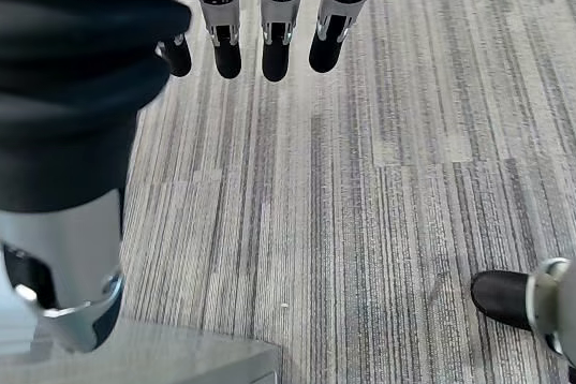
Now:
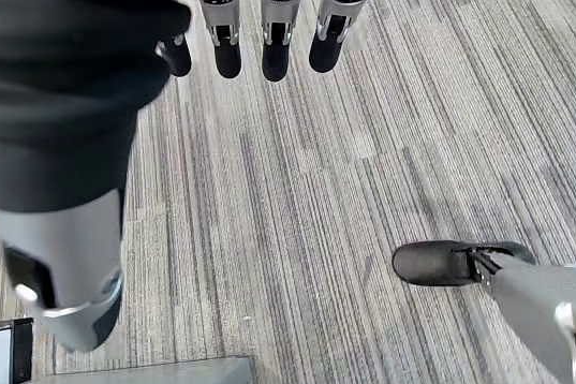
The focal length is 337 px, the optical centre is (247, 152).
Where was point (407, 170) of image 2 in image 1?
[509, 184]
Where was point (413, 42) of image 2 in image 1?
[542, 41]
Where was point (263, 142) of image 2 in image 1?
[338, 125]
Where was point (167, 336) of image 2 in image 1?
[198, 301]
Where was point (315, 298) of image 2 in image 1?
[366, 305]
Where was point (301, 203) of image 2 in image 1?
[369, 198]
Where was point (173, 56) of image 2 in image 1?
on the gripper
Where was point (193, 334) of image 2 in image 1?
[224, 306]
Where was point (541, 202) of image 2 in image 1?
out of view
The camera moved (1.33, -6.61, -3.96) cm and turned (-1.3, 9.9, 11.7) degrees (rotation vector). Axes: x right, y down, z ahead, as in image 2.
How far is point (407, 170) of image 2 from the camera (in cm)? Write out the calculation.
Same point in image 1: (509, 184)
Lens distortion: small
Corrected for the turn = (509, 184) rotated by (1.3, -9.9, -11.7) degrees = (426, 131)
Shift in y = 131 - 170 = -39 px
Pixels from centre = 131 - 152 = -21 px
Depth = (focal length · move down - pixels from centre · move ahead) / shift = (337 · (-6.61) - (-21) · (-3.96)) / (-39) = (-2227.57 - 83.16) / (-39) = -2310.73 / (-39) = 59.2 cm
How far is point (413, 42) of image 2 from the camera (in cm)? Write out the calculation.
Same point in image 1: (542, 41)
Lens distortion: small
Corrected for the turn = (542, 41) rotated by (1.3, -9.9, -11.7) degrees = (429, 0)
Shift in y = 0 - 42 = -42 px
Pixels from centre = 0 - 152 = -152 px
Depth = (focal length · move down - pixels from centre · move ahead) / shift = (337 · (-6.61) - (-152) · (-3.96)) / (-42) = (-2227.57 - 601.92) / (-42) = -2829.49 / (-42) = 67.4 cm
